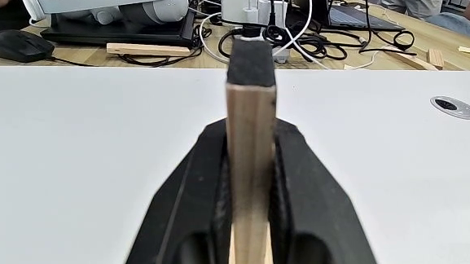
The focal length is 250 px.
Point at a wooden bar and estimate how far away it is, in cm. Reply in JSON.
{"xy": [251, 99], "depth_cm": 6.0}
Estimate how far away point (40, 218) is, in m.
0.162
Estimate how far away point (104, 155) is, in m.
0.210
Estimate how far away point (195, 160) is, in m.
0.068
